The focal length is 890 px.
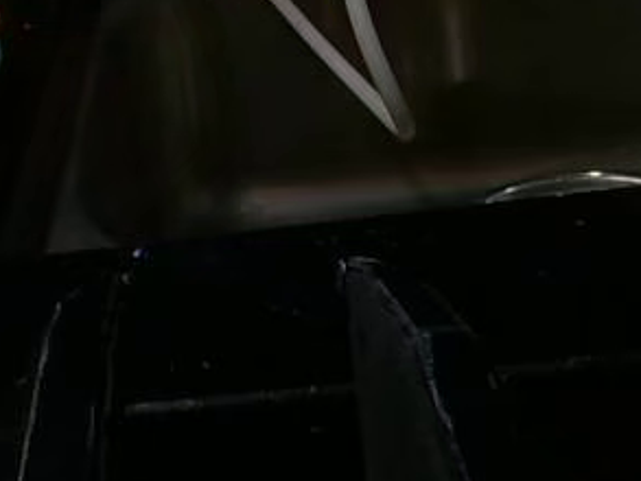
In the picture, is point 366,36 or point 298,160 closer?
point 366,36

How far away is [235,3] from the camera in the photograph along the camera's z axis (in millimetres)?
574

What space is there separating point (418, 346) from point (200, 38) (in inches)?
20.34

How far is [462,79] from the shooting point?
0.630 meters

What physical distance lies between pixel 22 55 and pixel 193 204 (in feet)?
0.702

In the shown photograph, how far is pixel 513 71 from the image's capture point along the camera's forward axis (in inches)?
24.95

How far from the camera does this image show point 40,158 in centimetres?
33.8

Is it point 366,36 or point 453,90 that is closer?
point 366,36

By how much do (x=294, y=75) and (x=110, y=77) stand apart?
0.485 ft

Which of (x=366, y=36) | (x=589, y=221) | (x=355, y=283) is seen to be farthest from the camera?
(x=366, y=36)

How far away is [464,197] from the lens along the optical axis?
646 mm

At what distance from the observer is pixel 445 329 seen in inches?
3.59

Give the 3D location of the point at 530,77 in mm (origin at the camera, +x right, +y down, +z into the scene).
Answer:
(143, -114, 638)

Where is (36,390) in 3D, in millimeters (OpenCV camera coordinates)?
(-26, 14, 80)

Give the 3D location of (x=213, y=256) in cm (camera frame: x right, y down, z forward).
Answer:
(-2.7, 0.4, 22.1)

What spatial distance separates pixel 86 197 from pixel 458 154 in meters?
0.343

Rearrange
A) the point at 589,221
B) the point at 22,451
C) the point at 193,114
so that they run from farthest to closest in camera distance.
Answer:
the point at 193,114 → the point at 589,221 → the point at 22,451

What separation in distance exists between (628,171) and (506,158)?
0.086m

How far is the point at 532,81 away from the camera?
2.100ft

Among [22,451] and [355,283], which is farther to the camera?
[355,283]

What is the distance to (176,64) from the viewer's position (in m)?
0.574

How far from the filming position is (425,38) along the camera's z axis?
24.05 inches

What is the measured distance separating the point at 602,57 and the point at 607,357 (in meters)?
0.479
